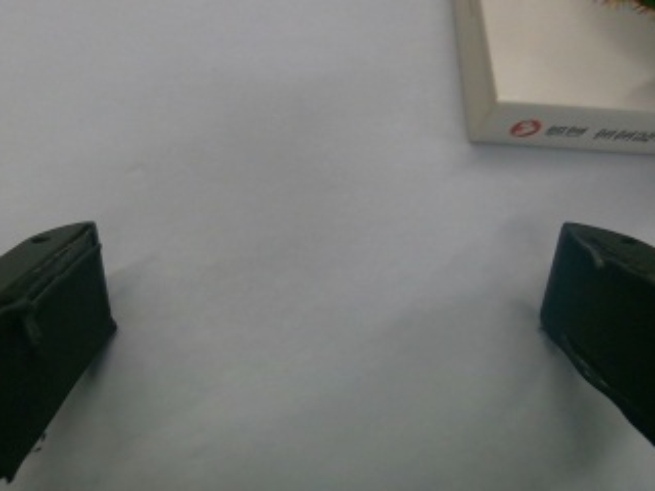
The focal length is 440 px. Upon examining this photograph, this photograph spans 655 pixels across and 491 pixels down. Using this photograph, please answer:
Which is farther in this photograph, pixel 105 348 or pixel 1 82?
pixel 1 82

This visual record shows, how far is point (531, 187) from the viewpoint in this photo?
11.3cm

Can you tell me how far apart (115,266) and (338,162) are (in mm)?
59

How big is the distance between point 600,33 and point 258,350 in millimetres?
110

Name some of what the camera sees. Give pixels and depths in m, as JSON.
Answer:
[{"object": "book", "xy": [600, 93], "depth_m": 0.105}]

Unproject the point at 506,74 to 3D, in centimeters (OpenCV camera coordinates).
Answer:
(4.1, -3.9, 10.5)

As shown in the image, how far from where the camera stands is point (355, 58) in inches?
4.93

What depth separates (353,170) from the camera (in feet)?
0.36

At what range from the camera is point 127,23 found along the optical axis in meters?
0.12

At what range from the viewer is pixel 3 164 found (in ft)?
0.34

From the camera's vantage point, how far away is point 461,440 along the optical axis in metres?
0.09

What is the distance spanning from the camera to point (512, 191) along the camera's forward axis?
0.11 metres

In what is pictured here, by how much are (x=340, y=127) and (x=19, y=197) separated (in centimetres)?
8.1

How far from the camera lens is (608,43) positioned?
110mm

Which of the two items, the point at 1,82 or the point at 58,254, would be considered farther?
the point at 1,82

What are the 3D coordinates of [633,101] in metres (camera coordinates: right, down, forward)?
(0.069, -0.033, 0.105)

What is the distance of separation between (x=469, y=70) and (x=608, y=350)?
0.254 ft
